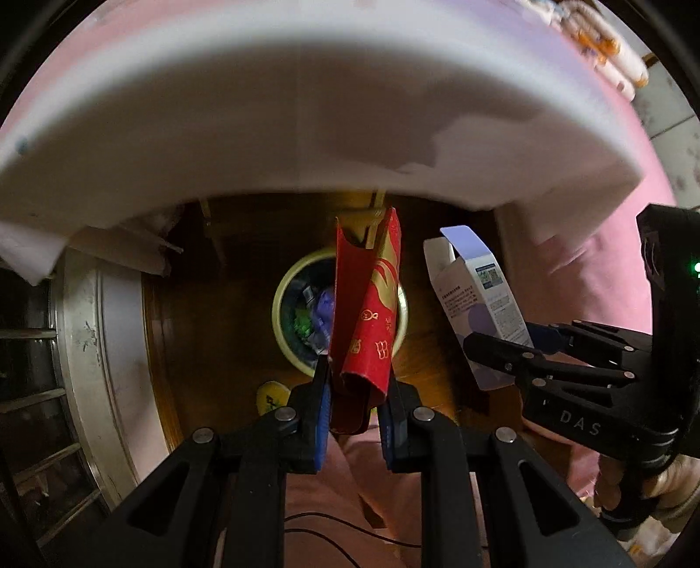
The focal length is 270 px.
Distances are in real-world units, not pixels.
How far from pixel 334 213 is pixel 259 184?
406 mm

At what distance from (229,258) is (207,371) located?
31.3 centimetres

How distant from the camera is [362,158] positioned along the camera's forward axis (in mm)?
155

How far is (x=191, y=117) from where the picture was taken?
92mm

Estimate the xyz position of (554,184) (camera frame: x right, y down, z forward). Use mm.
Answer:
(186, -100, 177)

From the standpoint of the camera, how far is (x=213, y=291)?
657mm

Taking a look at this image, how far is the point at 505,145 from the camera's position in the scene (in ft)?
0.439

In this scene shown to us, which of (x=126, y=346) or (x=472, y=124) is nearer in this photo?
(x=472, y=124)

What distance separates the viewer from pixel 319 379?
0.310 ft

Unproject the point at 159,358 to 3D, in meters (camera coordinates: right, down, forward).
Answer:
(-0.523, 0.176, 0.592)

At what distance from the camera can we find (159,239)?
0.505m

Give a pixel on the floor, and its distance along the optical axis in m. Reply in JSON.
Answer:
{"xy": [210, 332], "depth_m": 0.648}

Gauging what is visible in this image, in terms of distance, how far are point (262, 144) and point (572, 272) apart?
0.457m

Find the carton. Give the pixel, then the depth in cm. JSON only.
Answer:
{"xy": [477, 302], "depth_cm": 15.1}

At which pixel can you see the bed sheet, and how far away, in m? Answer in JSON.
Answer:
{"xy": [306, 144], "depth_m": 0.135}

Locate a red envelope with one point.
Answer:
(366, 306)

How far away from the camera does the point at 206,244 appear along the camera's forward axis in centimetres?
65.9

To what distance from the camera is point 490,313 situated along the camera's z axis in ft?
0.476

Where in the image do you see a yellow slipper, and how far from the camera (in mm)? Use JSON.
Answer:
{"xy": [271, 398], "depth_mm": 629}

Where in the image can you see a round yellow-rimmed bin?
(289, 306)

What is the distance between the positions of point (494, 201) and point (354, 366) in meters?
0.236

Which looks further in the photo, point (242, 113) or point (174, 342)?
point (174, 342)
